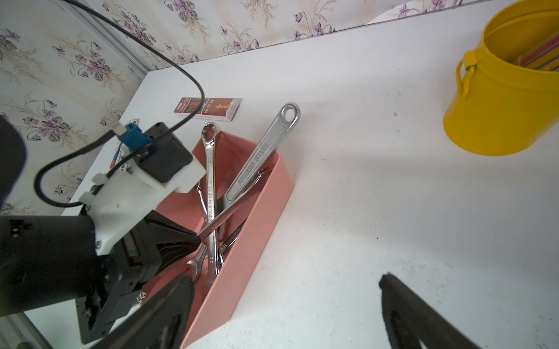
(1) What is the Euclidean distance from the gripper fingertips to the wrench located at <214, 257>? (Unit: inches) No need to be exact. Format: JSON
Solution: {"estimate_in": 9}
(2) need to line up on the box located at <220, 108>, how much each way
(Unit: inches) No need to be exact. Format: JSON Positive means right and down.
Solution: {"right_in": -6, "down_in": 0}
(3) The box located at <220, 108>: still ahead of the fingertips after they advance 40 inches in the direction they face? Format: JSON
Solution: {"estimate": false}
